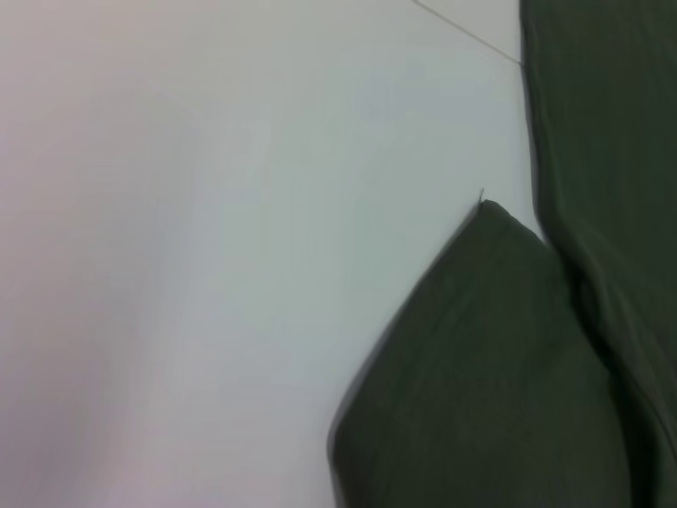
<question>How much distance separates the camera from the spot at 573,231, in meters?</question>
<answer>approximately 0.299 m</answer>
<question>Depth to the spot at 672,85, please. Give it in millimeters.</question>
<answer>approximately 421 mm</answer>
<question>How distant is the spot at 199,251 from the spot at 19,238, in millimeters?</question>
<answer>approximately 51 mm</answer>
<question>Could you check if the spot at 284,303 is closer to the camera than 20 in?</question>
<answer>yes</answer>
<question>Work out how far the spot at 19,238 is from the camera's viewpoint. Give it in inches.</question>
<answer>approximately 7.1 in</answer>
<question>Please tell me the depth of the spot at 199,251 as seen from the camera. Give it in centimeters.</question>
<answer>approximately 20.4 cm</answer>
